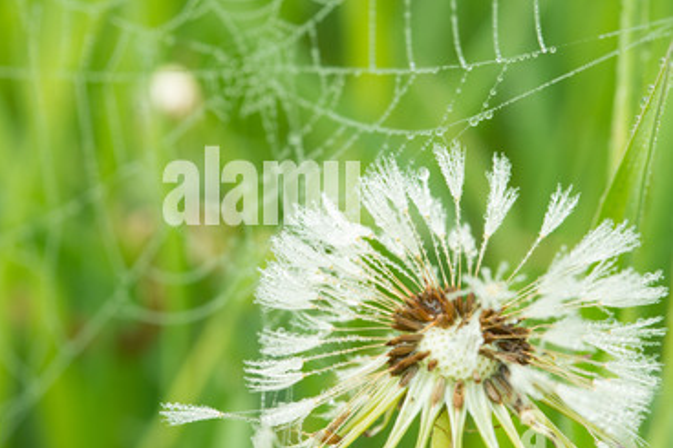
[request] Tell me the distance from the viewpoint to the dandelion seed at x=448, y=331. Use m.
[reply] Approx. 0.187m
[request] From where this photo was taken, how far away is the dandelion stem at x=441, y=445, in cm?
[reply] Approx. 18.6cm
